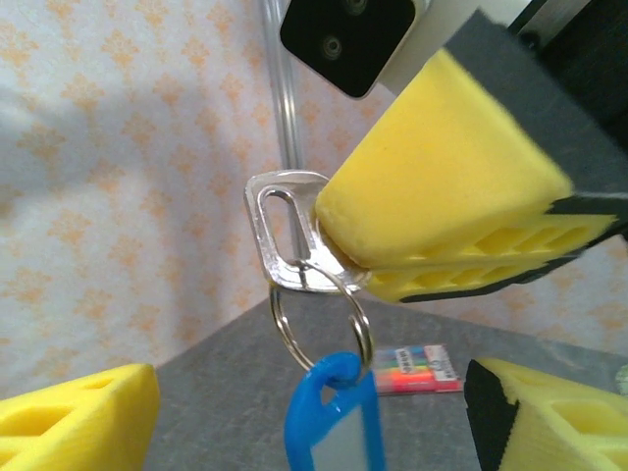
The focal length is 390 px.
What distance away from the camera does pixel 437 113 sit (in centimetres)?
6.5

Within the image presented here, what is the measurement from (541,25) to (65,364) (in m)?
0.684

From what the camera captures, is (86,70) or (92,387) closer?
(92,387)

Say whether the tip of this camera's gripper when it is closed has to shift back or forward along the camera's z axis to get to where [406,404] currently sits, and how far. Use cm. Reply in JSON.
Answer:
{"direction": "forward", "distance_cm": 44.5}

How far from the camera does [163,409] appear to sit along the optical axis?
1.913 ft

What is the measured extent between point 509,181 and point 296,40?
0.111 metres

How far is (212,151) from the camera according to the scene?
0.750m

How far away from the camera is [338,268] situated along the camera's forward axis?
0.068m

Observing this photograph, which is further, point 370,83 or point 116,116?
point 116,116

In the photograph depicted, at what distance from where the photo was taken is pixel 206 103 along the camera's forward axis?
28.63 inches

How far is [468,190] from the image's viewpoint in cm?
6.2

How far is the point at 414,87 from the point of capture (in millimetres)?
67

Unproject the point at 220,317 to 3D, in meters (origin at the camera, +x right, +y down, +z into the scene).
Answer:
(-0.186, 0.169, 0.805)

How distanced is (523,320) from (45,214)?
2.651 ft

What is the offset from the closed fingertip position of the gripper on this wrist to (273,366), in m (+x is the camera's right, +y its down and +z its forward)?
(-0.062, 0.187, 0.563)

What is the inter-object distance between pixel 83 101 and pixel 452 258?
0.638 metres

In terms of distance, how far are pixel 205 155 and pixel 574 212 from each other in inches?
28.77

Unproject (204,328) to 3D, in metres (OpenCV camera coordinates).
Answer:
(-0.210, 0.185, 0.775)

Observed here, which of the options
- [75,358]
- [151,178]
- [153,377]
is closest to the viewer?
[153,377]

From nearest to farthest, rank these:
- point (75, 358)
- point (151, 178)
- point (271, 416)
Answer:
point (271, 416) < point (75, 358) < point (151, 178)

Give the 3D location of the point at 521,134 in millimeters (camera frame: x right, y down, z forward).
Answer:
(35, -17, 63)

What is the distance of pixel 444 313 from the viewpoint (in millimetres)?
797

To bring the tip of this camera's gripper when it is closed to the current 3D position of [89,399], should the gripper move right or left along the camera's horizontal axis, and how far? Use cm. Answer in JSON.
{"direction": "left", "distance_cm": 4.3}

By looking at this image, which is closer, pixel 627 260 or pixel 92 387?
pixel 92 387

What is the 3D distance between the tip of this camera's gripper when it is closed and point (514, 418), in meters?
0.043

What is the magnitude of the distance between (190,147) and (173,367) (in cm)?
40.0

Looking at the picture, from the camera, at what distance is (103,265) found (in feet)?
1.993
